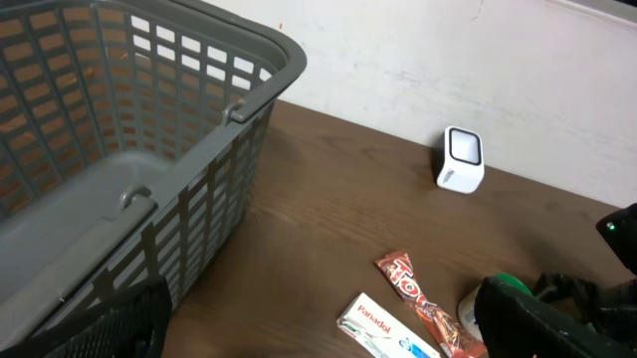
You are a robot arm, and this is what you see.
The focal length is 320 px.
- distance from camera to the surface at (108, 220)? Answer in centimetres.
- The distance between the lens and the surface at (108, 220) is 14.7 cm.
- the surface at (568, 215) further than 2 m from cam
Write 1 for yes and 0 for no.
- 0
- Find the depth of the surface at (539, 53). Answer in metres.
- Seen from the camera, the surface at (539, 53) lies at a depth of 0.608 m.
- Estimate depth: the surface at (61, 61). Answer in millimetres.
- The estimated depth of the surface at (61, 61) from the camera is 363 mm.
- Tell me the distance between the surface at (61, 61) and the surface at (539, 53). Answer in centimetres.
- The surface at (61, 61) and the surface at (539, 53) sit about 76.0 cm from each other.
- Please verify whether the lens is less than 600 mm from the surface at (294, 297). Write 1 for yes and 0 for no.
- 1
